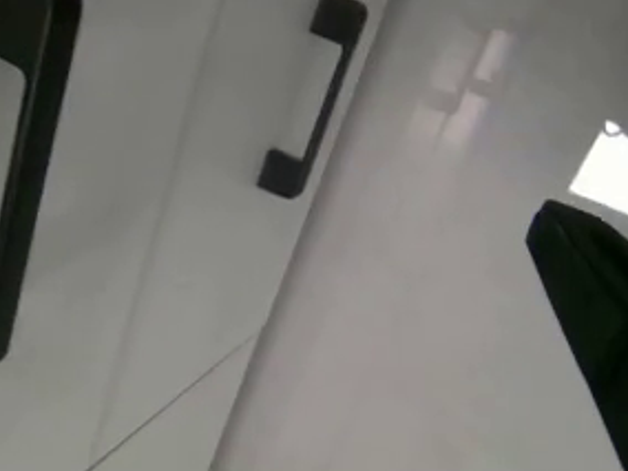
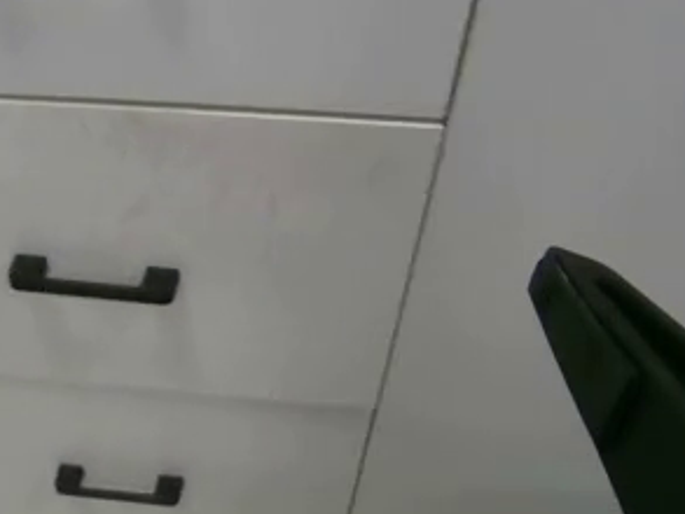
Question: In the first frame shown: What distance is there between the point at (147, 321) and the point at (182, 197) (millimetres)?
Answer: I get 59 millimetres.

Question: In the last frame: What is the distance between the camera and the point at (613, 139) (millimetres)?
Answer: About 392 millimetres from the camera.

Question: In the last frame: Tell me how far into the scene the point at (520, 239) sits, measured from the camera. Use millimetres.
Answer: Looks like 428 millimetres.

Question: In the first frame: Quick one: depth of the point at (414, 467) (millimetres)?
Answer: Its depth is about 612 millimetres.

